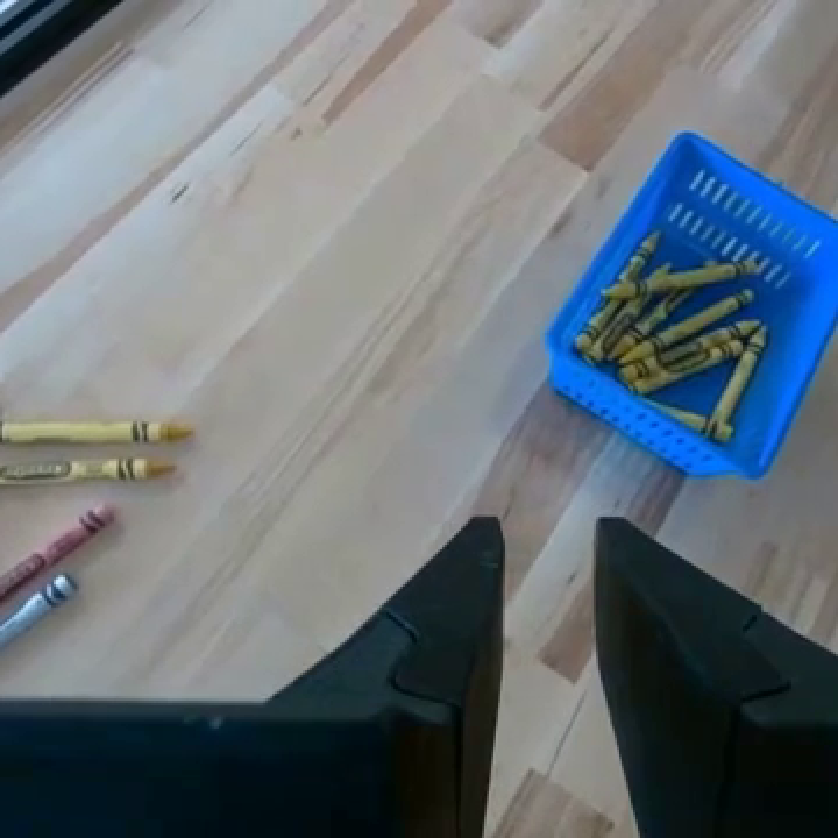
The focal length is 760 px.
Input: Please estimate how far the blue basket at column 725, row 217 lies ahead of the gripper tips along its pointing axis. Roughly is fine.
Output: ~13 inches.
Input: If I want the fingers aimed exactly at the pink crayon at column 43, row 559, how do I shift them without going forward? Roughly is fine.
Output: Left 8 inches, down 4 inches.
Input: Report the horizontal and vertical correction that brings the gripper in line with the blue basket. Roughly is fine.
Output: Right 5 inches, up 1 inch.
Input: Compute the distance along the gripper's forward axis from the finger tips to the pink crayon at column 43, row 559. Roughly is fine.
Output: ~7 inches.
